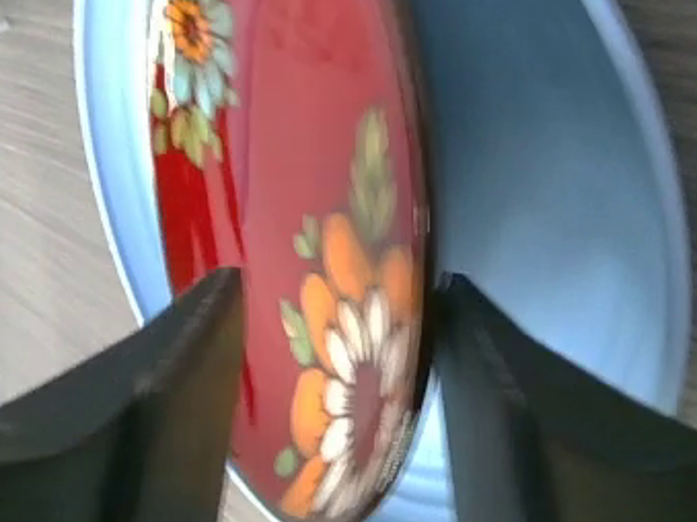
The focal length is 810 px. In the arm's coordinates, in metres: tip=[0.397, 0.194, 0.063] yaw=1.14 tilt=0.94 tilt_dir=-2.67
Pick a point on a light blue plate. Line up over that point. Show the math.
Light blue plate: pixel (560, 212)
Spot straight below the gripper: (474, 227)
Error right in the picture ≈ 0.020 m
Error up in the picture ≈ 0.009 m
Picture right, in the arm's axes = (cos(yaw), sin(yaw)) = (cos(1.14), sin(1.14)) = (0.418, 0.909)
Picture up, in the arm's axes = (-sin(yaw), cos(yaw)) = (-0.909, 0.418)
Move = error right × picture right + error up × picture up = 0.020 × (0.418, 0.909) + 0.009 × (-0.909, 0.418) = (0.000, 0.022) m
New position = tip + move = (0.397, 0.194) + (0.000, 0.022) = (0.397, 0.216) m
Length of the move = √(0.000² + 0.022²) = 0.022 m
Lined up already (within 0.02 m)? 0.022 ≥ 0.02, so no
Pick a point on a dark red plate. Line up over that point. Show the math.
Dark red plate: pixel (286, 114)
Spot straight below the gripper: (474, 227)
Error right in the picture ≈ -0.031 m
Error up in the picture ≈ 0.023 m
Picture right, in the arm's axes = (cos(yaw), sin(yaw)) = (cos(1.14), sin(1.14)) = (0.418, 0.909)
Picture up, in the arm's axes = (-sin(yaw), cos(yaw)) = (-0.909, 0.418)
Move = error right × picture right + error up × picture up = -0.031 × (0.418, 0.909) + 0.023 × (-0.909, 0.418) = (-0.034, -0.019) m
New position = tip + move = (0.397, 0.194) + (-0.034, -0.019) = (0.363, 0.175) m
Length of the move = √((-0.034)² + (-0.019)²) = 0.039 m
Lined up already (within 0.02 m)? 0.039 ≥ 0.02, so no
